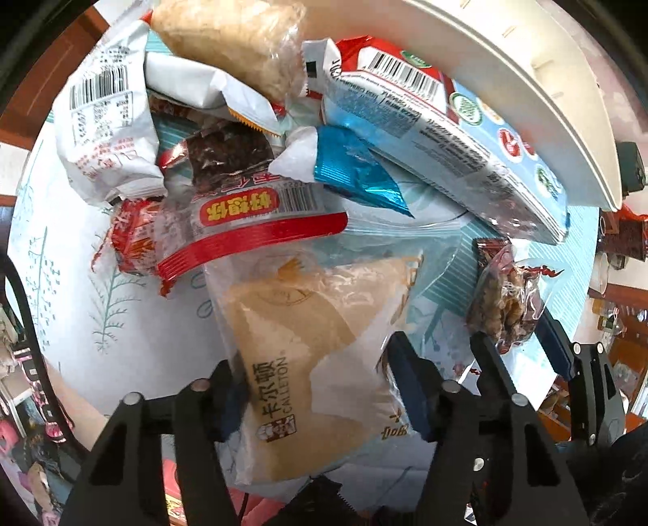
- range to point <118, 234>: 11 cm.
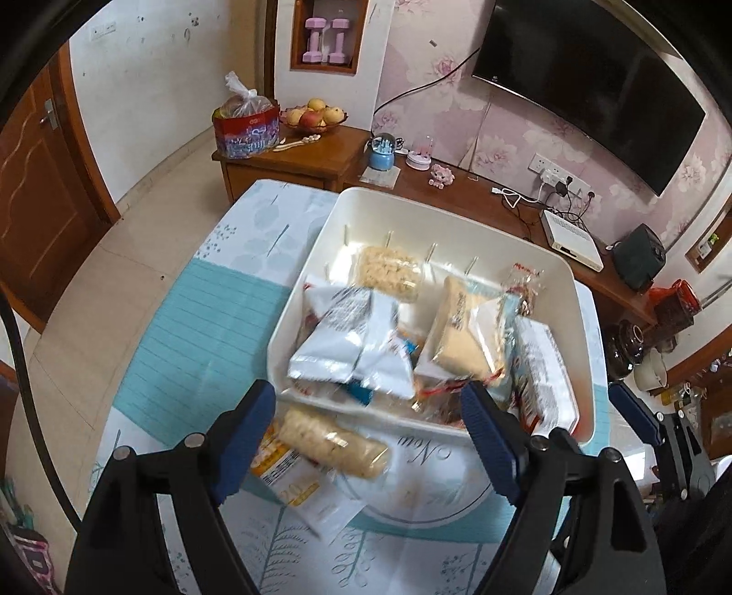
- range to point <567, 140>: 81 cm.
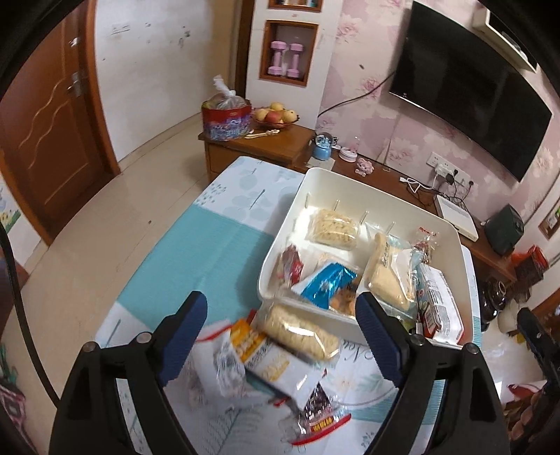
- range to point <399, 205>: 34 cm.
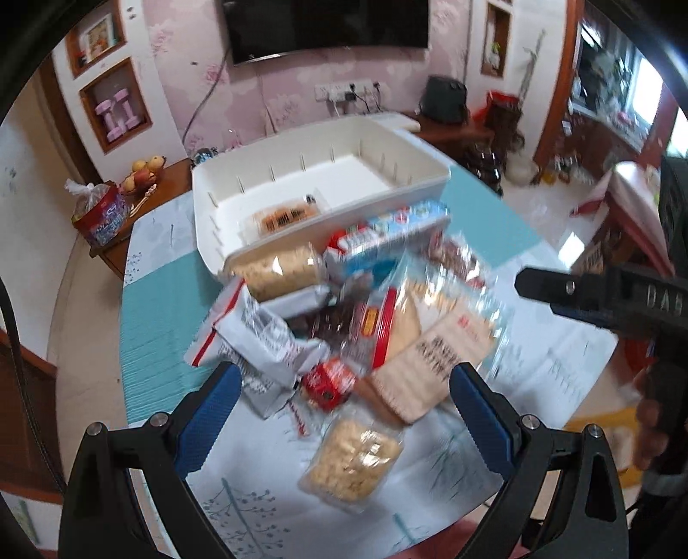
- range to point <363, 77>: 116 cm.
